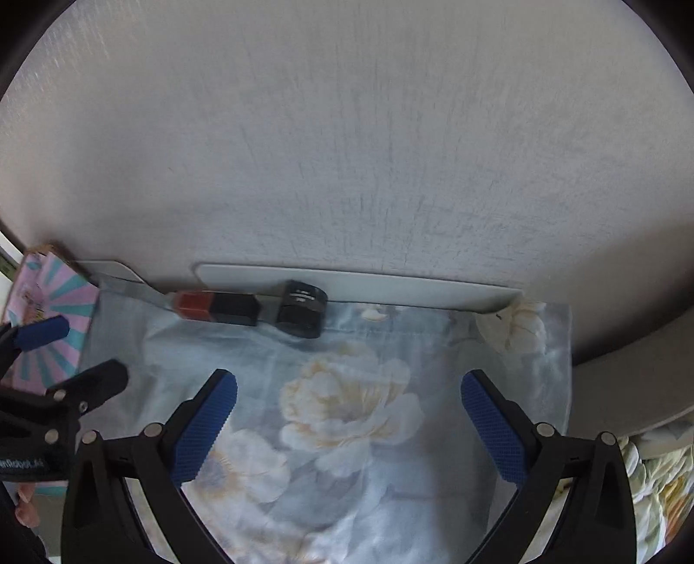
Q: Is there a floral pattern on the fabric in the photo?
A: Yes, the fabric has a floral pattern.
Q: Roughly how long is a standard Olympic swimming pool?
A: 50 metres
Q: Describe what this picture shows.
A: A robot gripper with blue pads is open over a grey-blue flowered cloth, with a small black and red object lying in front of a large pale grey surface and part of another black robot arm at the left.
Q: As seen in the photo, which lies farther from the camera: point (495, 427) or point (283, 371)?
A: point (283, 371)
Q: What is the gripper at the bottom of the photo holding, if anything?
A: It isn't holding anything; its jaws are open and empty.
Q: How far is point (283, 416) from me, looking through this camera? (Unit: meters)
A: 0.20 m
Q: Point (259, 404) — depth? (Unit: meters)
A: 0.20 m
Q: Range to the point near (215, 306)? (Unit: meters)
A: 0.21 m
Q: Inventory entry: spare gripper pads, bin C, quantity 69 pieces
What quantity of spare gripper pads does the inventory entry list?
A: 69 pieces
